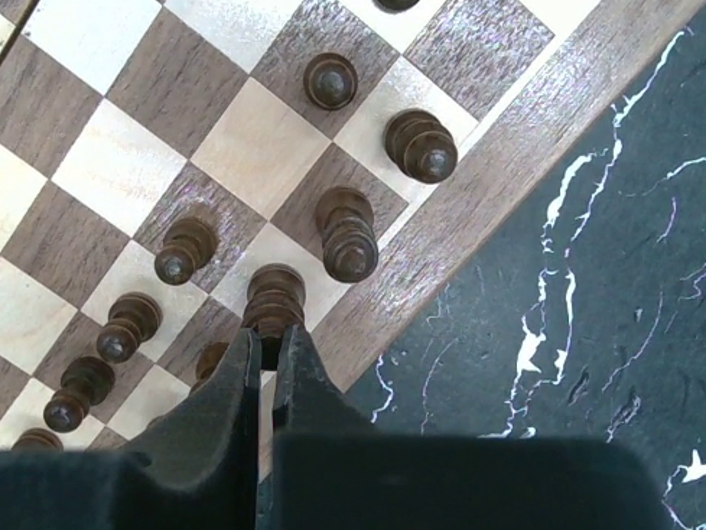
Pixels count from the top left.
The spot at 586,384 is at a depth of 23.8 centimetres.
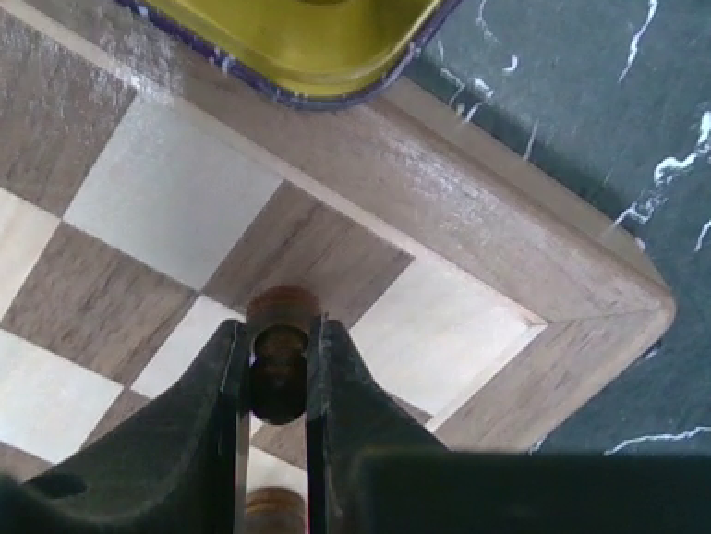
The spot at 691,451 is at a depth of 23.0 centimetres.
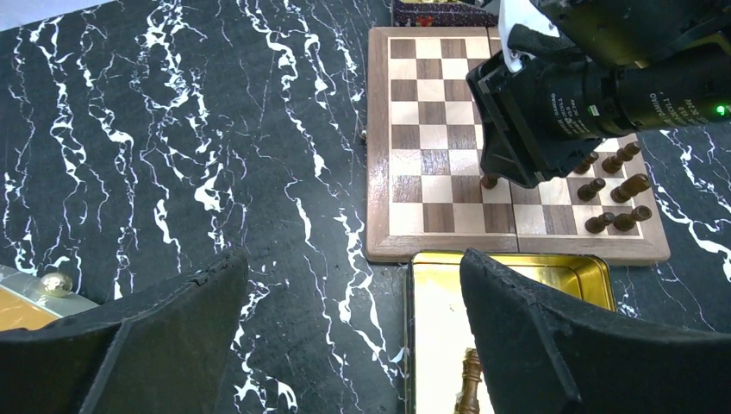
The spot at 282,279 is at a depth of 36.9 centimetres.
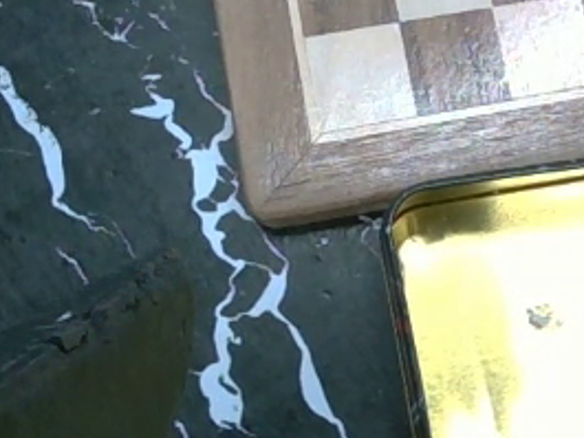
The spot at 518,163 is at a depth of 28.6 centimetres.
